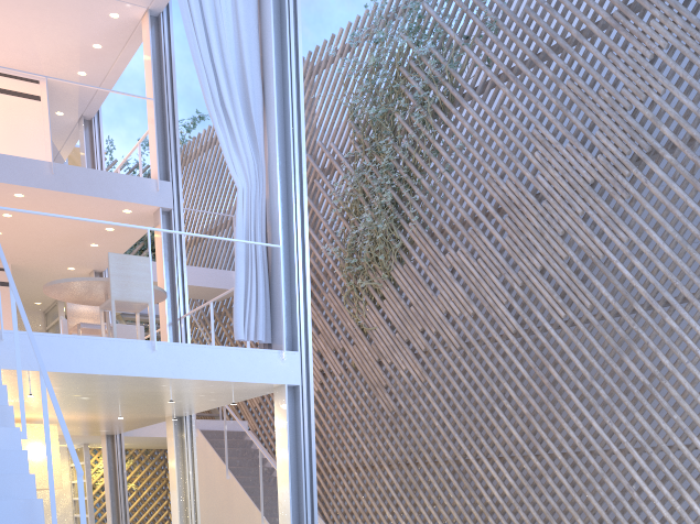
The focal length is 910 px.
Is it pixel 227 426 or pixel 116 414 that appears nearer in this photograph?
pixel 116 414

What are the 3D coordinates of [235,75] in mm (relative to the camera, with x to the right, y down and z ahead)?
(-547, -820, 5220)

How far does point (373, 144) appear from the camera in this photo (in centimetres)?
746

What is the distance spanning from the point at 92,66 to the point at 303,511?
4.23 metres

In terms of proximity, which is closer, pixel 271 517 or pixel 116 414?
pixel 116 414

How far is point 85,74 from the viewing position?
7.85 m

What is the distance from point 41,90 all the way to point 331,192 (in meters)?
2.20

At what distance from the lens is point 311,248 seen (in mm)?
8127

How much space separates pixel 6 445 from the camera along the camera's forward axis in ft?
11.7

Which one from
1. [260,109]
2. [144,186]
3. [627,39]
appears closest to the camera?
[260,109]

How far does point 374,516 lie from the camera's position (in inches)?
276

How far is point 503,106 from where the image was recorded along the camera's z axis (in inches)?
254

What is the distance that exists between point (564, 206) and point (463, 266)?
908mm

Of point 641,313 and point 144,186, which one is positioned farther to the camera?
point 144,186

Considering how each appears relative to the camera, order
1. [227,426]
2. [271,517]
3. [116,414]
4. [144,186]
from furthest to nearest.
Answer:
[227,426] > [271,517] > [144,186] > [116,414]

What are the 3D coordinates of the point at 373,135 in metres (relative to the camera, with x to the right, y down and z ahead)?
(0.18, -0.82, 7.47)

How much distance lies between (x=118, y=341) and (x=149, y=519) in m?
6.16

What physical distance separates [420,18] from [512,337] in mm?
2382

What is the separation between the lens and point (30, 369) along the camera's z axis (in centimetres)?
423

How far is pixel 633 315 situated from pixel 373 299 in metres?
1.93

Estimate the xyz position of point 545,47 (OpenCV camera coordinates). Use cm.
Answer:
(115, -115, 621)

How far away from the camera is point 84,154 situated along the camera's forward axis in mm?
8506

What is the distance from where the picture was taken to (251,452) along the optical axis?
8374 millimetres
